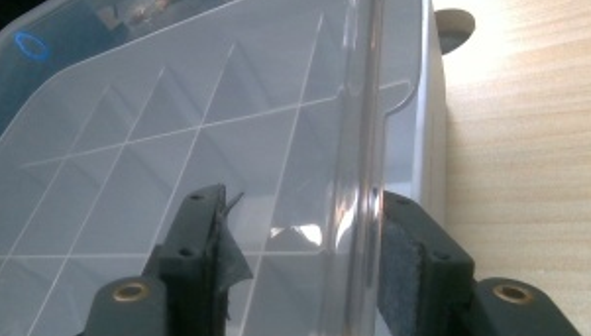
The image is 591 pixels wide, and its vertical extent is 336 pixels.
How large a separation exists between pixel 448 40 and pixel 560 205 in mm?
147

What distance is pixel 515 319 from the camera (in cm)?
7.1

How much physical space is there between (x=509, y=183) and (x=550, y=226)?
27 mm

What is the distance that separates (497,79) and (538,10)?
0.176ft

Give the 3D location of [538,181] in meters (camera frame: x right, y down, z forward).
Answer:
(0.110, 0.007, 0.203)

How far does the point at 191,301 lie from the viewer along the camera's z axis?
77 mm

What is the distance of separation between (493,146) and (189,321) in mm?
192

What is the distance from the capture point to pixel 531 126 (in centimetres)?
22.1

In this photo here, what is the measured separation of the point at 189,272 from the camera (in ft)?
0.251

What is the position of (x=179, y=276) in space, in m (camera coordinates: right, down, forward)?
(-0.021, 0.020, 0.076)

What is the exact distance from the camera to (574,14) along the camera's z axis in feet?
0.822

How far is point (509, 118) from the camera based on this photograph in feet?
0.753

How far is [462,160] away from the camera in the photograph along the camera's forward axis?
0.227 meters

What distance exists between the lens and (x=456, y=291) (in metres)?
0.081

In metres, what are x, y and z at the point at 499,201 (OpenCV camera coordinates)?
(0.094, 0.016, 0.205)

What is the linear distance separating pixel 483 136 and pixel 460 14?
4.20 inches

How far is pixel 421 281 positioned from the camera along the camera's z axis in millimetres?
82
